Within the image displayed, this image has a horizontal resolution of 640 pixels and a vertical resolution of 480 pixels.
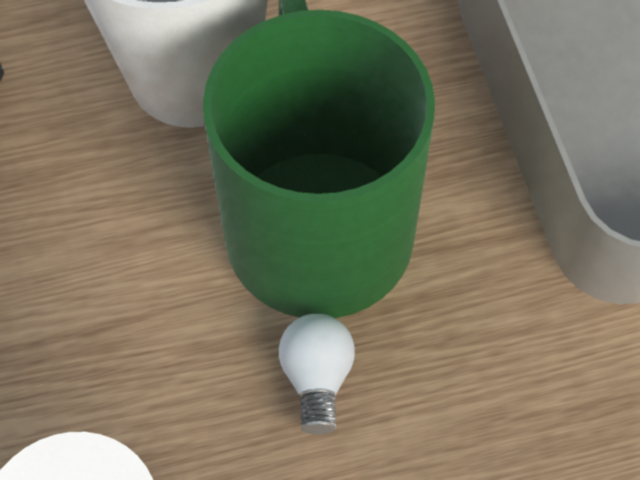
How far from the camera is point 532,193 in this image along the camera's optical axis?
18.56 inches

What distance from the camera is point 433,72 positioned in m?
0.506

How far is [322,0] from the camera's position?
1.726 ft

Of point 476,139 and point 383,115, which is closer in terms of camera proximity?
point 383,115

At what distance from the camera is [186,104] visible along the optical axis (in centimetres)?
47.1

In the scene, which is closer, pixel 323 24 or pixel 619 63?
pixel 323 24

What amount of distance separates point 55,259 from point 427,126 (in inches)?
7.07

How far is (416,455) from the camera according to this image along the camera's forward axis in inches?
16.56

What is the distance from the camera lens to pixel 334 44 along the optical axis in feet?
1.348

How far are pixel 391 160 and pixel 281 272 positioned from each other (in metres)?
0.077

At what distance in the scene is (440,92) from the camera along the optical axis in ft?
1.643

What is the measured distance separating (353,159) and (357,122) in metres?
0.030

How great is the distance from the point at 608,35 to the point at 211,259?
21.7 centimetres

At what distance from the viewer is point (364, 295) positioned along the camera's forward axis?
43.7 cm

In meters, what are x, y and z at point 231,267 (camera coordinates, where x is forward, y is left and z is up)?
(0.459, 0.038, -0.012)

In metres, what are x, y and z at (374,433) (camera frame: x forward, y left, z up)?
(0.425, -0.021, -0.076)
